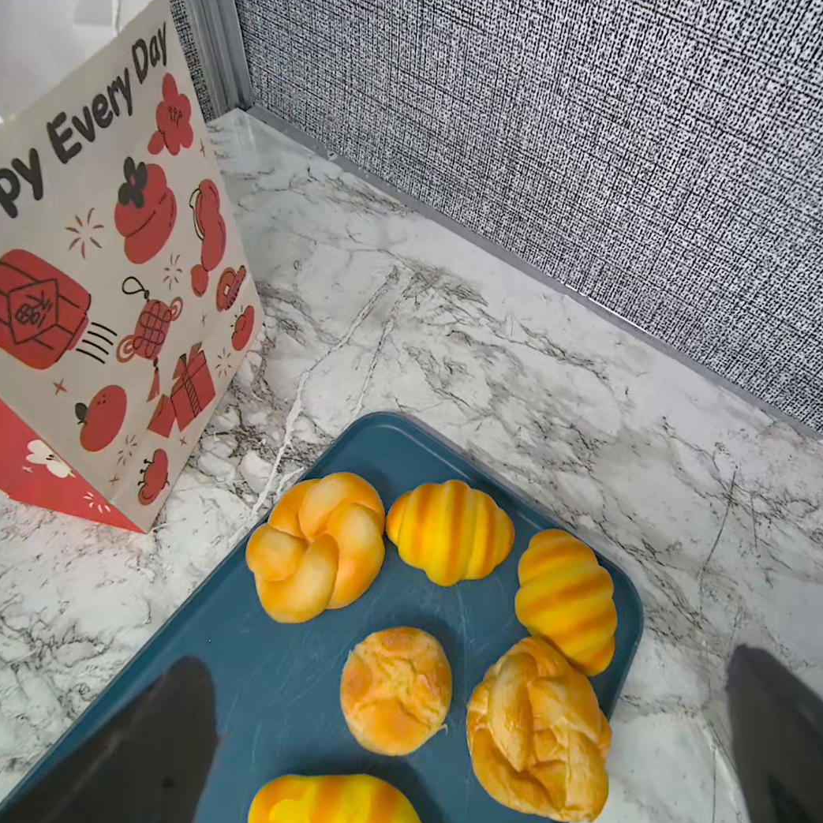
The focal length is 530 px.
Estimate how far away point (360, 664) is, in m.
0.325
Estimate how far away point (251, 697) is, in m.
0.337
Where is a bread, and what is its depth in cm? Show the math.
Position in the image: (539, 730)
Endpoints: (467, 725), (611, 733)
Size in the image = sqrt((611 - 467)^2 + (733 - 725)^2) = 144 px
Actual size ≈ 8.6 cm
Distance = focal length * actual size / size in the image = 530 * 8.6 / 144 = 31.7 cm
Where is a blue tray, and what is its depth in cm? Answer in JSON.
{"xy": [276, 667], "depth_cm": 34.7}
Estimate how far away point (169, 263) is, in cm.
34.1
